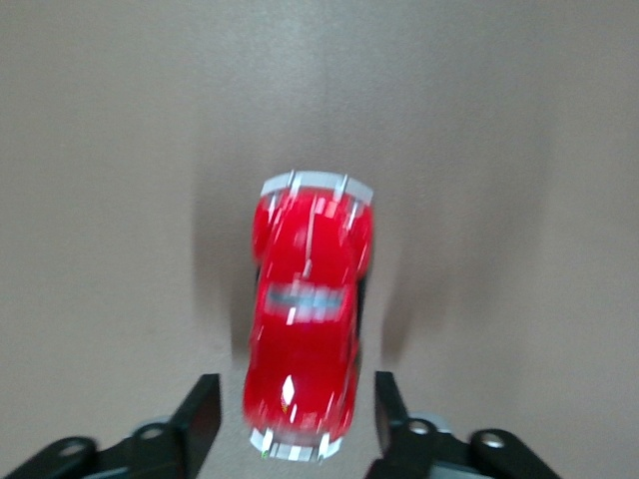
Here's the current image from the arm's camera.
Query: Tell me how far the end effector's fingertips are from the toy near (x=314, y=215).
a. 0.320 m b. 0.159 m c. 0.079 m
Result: c
